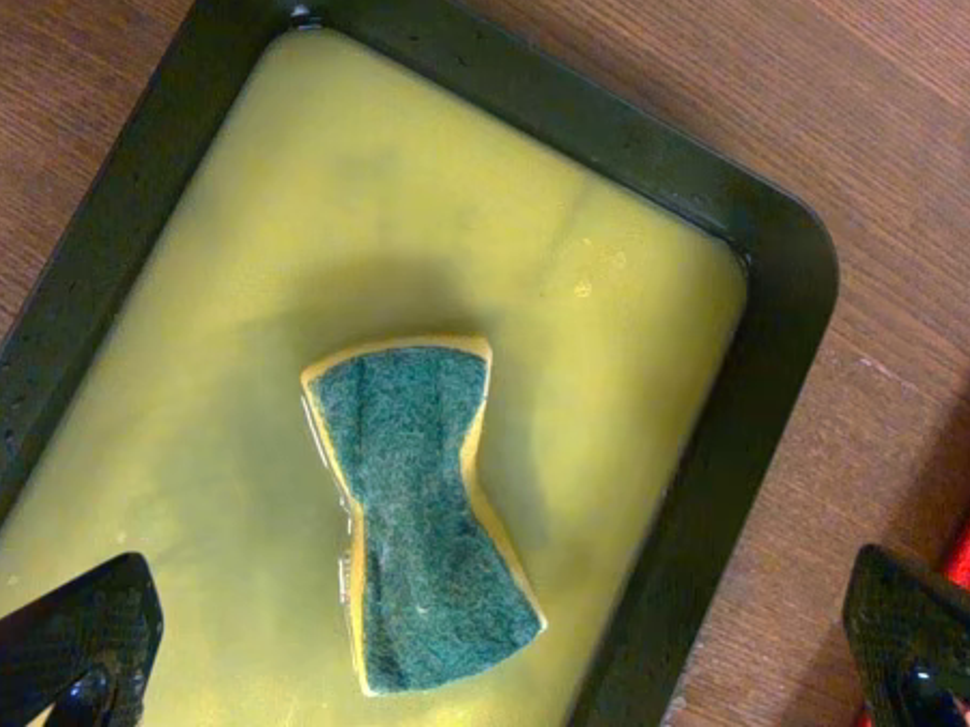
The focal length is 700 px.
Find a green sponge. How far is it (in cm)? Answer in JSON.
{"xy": [446, 611], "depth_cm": 18.4}
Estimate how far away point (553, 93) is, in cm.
20.1
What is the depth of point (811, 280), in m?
0.205
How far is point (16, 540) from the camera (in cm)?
18.9
